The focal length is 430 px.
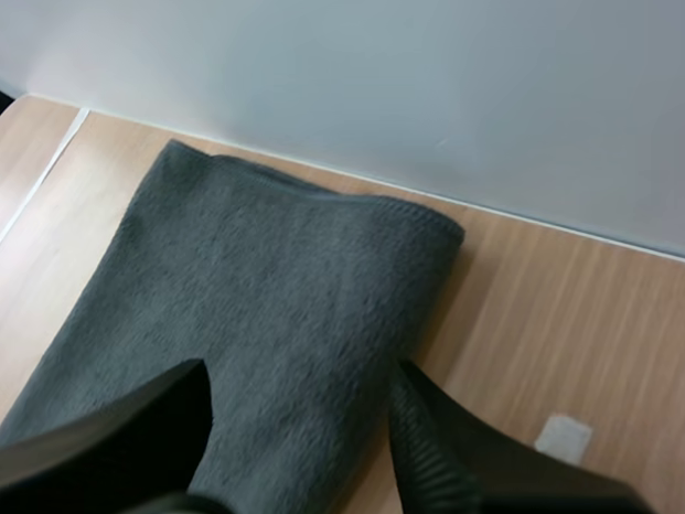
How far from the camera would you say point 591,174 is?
0.361 ft

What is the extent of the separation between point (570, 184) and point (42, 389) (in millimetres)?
275

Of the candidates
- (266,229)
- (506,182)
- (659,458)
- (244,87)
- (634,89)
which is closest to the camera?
(634,89)

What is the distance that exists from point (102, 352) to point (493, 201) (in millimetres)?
211

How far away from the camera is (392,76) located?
0.376 ft

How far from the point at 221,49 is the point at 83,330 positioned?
0.575 ft

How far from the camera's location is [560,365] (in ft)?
0.422

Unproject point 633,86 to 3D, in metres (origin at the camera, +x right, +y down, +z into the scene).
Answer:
(0.055, -0.032, 0.079)

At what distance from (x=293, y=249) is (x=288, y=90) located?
64 mm

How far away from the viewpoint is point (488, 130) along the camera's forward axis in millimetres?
115

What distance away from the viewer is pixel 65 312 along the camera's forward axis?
0.281 meters

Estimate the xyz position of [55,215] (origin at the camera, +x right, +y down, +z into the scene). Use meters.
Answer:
(-0.232, -0.033, 0.346)

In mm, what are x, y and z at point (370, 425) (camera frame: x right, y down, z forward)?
(9, 56, 141)

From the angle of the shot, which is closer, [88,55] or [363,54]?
[363,54]

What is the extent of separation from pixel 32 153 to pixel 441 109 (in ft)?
1.505

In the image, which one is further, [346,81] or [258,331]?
[258,331]

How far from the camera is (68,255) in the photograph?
0.310m

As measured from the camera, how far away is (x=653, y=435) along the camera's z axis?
0.111 m

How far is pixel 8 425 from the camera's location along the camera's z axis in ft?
0.777

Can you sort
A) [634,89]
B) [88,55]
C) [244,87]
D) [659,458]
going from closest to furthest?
[634,89], [659,458], [244,87], [88,55]

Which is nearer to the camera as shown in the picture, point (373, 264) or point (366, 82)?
point (366, 82)

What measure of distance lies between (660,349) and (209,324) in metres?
0.169

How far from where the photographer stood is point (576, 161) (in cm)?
10.8
